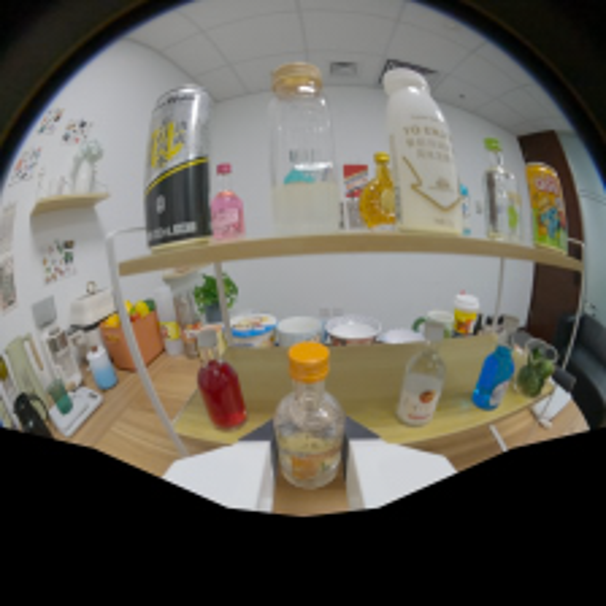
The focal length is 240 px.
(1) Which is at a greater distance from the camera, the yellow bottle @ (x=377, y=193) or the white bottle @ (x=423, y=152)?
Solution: the yellow bottle
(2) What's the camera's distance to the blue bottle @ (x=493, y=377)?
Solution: ~16.5 cm
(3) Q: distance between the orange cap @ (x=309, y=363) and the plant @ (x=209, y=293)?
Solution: ~137.1 cm
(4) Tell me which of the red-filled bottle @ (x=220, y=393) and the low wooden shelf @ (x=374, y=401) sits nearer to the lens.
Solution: the red-filled bottle
